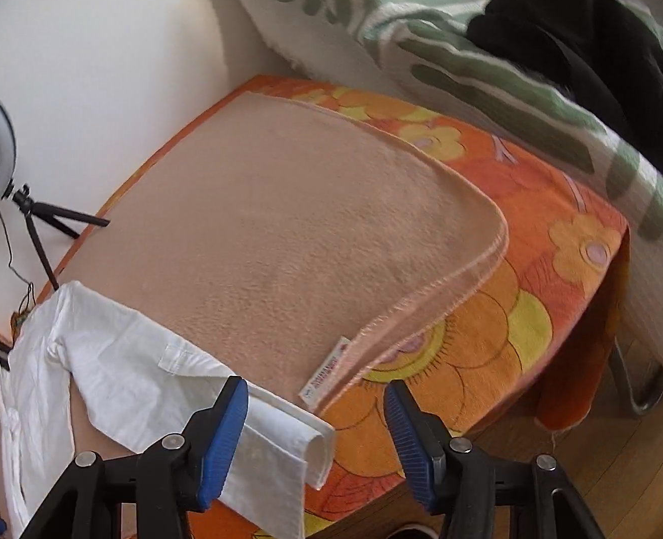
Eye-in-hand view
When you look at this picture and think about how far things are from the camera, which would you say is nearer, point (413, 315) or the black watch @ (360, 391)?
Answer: This photo doesn't show any black watch.
